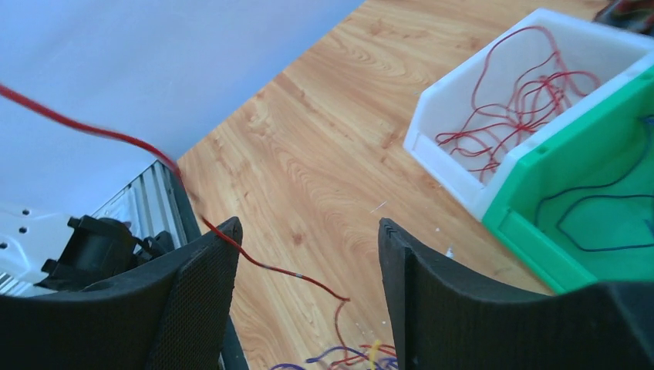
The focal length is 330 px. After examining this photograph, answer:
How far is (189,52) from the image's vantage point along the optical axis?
0.586 metres

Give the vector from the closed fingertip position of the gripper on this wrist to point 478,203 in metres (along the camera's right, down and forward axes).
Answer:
(0.138, -0.002, 0.133)

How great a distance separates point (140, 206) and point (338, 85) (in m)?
0.417

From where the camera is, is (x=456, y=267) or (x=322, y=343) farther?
(x=322, y=343)

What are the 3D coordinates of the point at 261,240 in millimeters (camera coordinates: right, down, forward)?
(-80, 73, 426)

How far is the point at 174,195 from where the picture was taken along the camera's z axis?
0.585m

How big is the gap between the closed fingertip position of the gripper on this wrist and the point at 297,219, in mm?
272

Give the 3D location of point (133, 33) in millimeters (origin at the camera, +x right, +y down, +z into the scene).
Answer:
(-310, -243, 534)

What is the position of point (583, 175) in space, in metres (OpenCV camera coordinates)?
(0.225, -0.007, 0.285)

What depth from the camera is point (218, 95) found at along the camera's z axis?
0.651 metres

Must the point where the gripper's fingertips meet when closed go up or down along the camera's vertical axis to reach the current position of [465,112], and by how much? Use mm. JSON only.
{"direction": "up", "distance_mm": 96}

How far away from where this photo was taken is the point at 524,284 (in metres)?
0.269

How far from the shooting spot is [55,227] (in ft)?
1.086

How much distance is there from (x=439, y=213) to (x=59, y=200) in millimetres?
683

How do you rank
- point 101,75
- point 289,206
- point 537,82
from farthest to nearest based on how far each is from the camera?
1. point 101,75
2. point 289,206
3. point 537,82

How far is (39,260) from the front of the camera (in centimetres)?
31.3

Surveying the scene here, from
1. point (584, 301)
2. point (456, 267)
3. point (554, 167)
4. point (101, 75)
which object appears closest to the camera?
point (584, 301)

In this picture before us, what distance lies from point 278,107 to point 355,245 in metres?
0.317

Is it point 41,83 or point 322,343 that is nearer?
point 322,343

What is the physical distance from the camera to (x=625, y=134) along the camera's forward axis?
267 mm

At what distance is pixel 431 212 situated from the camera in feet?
1.121

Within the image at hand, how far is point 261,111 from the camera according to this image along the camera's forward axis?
23.50 inches

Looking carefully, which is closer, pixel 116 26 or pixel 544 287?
pixel 544 287

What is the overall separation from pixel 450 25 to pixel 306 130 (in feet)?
0.873

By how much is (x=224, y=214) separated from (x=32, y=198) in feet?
1.318

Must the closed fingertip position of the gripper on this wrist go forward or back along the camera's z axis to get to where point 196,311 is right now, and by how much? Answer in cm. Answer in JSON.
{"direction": "back", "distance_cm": 5.5}

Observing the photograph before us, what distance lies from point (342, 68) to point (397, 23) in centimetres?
12.1
